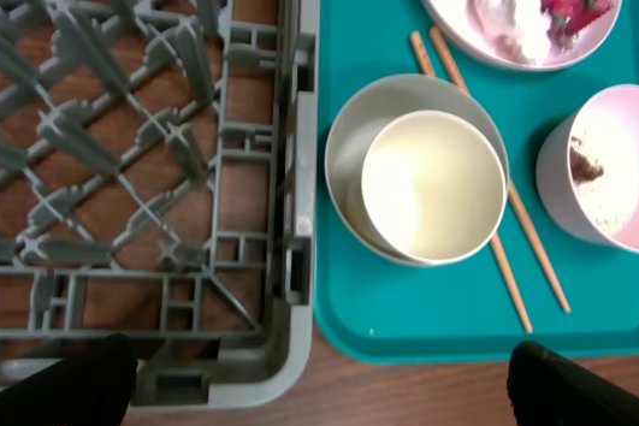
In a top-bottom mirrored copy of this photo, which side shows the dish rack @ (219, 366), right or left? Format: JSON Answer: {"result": "left"}
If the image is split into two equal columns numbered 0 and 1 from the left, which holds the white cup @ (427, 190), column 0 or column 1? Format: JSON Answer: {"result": "column 1"}
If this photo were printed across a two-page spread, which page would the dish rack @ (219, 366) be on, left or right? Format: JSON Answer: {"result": "left"}
